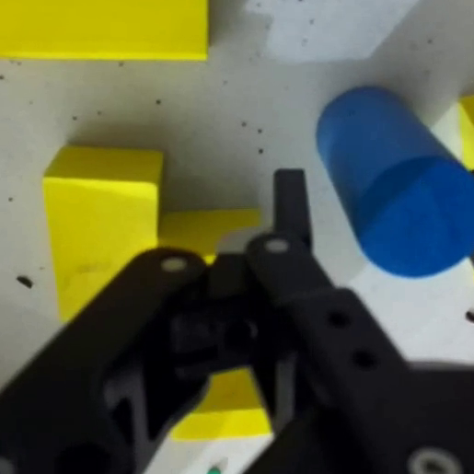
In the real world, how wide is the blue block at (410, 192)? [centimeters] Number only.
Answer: 2.8
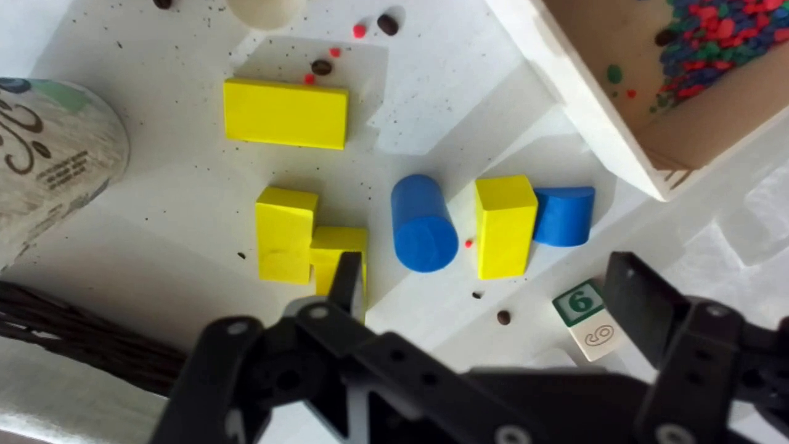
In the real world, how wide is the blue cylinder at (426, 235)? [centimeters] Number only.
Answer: 2.6
